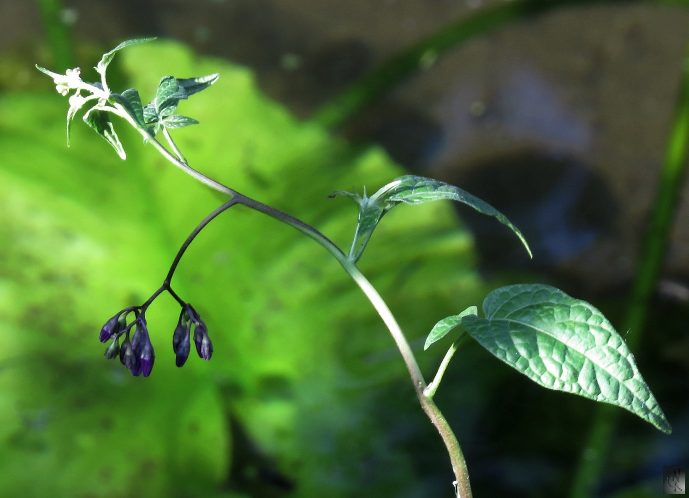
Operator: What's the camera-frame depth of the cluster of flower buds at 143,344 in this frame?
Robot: Around 21.3 cm.
